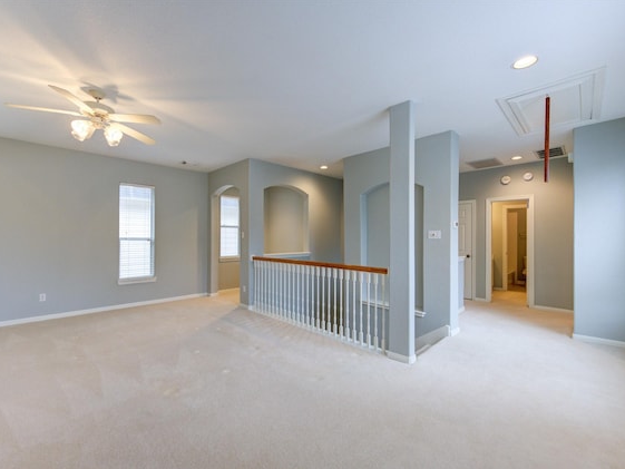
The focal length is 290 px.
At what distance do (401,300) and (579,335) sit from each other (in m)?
2.52

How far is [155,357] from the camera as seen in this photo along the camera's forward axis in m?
2.96

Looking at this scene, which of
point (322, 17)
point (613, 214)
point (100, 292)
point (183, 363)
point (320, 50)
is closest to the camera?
point (322, 17)

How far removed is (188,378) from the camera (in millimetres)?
2540

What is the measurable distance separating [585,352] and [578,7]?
10.9 ft

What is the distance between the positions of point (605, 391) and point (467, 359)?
985 mm

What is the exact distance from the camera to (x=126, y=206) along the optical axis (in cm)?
506

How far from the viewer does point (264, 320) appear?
4.41m

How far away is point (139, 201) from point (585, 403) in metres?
6.35

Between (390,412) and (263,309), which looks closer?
(390,412)

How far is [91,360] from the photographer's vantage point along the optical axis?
9.31ft

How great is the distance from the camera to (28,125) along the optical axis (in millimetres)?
3422

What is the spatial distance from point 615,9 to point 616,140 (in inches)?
96.7

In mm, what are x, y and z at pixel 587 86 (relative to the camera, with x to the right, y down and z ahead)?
(2479, -1341, 2759)

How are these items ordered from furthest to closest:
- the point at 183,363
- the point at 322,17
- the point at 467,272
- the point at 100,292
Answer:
the point at 467,272
the point at 100,292
the point at 183,363
the point at 322,17

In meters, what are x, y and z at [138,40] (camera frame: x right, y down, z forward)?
(-1.23, -1.36, 1.96)

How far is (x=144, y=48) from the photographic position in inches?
80.6

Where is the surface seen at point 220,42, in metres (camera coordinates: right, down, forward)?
(-0.67, -1.37, 2.03)

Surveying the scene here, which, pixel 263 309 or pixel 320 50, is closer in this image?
pixel 320 50

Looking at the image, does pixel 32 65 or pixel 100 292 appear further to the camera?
pixel 100 292

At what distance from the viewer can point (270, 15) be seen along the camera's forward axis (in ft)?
5.88

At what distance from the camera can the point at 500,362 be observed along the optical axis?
9.87 ft

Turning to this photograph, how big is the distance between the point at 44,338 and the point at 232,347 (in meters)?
2.43
